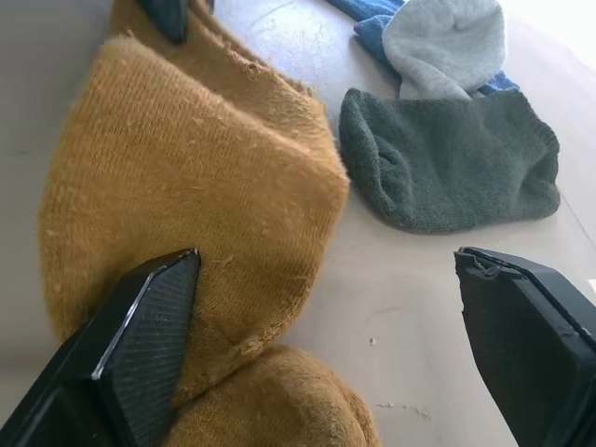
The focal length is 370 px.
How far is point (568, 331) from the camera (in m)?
0.060
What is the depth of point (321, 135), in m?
0.121
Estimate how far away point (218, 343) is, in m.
0.092
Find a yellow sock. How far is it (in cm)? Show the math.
Pixel: (187, 178)
Opposite edges: (40, 247), (340, 212)
Size in pixels = sqrt((340 - 40)^2 + (247 - 212)^2) = 302 px
True size: about 7.3 cm
Distance from the camera = focal length * true size / size in pixels = 370 * 7.3 / 302 = 8.9 cm
